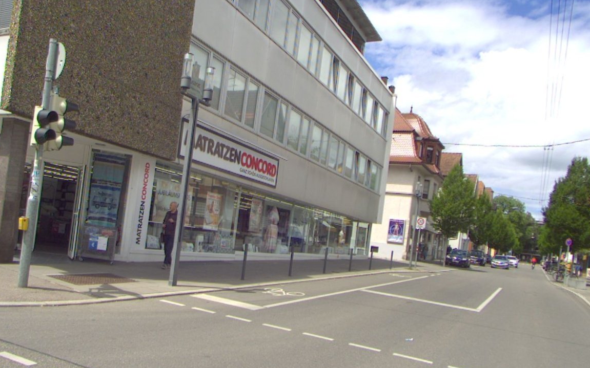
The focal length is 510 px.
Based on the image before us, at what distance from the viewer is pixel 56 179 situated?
27.6 meters

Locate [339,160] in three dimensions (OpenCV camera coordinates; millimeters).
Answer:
(2114, -1102, 25733)

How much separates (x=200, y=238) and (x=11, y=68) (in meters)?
8.08

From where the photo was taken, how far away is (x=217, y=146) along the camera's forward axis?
51.1ft

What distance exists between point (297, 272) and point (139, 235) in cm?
625

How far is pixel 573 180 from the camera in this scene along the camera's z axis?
38345mm

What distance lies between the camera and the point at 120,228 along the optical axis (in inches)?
513

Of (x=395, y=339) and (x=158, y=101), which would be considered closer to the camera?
(x=395, y=339)

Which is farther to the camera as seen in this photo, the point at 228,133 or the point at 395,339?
the point at 228,133

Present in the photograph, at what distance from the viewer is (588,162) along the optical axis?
38854mm

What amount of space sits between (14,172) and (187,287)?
4.22 meters

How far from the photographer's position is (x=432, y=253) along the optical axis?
51817 millimetres

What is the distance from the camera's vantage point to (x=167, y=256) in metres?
12.8

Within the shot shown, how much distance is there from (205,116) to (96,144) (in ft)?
12.3

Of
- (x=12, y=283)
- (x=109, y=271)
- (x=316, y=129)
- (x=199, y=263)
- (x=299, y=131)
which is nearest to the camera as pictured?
(x=12, y=283)

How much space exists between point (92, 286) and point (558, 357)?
26.7ft

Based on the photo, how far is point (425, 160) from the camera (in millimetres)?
45760

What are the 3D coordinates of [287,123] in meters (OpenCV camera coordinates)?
(-0.32, -2.25, 20.19)

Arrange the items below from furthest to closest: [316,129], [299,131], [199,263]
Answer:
[316,129], [299,131], [199,263]

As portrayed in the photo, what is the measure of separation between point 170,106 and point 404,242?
31.6 metres

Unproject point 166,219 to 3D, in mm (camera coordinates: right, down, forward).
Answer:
(-3394, 888, 13030)

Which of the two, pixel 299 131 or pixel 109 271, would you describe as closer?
pixel 109 271

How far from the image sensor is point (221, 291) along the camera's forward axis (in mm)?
10928
